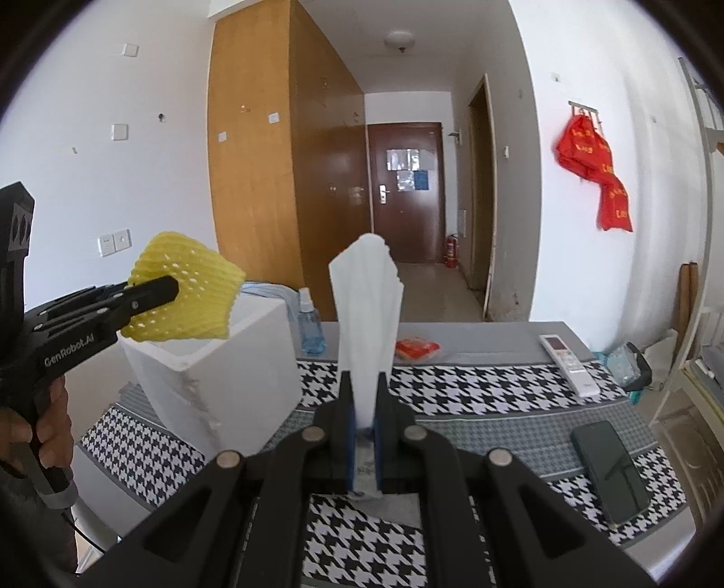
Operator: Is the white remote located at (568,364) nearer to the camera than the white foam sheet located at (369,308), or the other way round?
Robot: The white foam sheet
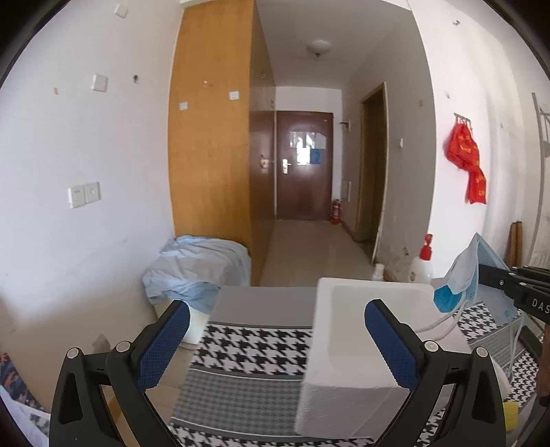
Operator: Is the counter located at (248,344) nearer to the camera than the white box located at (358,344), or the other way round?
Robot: The white box
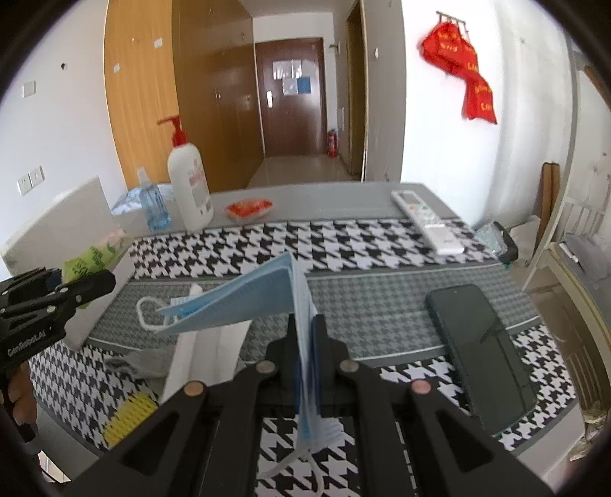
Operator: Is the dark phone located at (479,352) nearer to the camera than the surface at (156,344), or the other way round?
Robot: The dark phone located at (479,352)
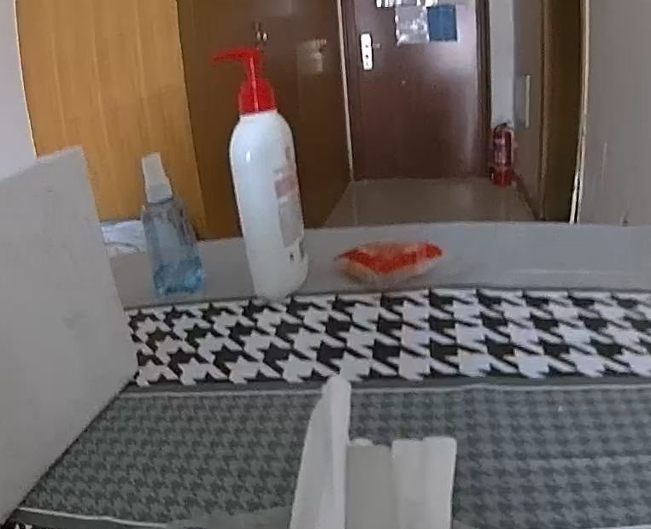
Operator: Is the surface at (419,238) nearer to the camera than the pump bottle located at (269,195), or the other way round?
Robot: The pump bottle located at (269,195)
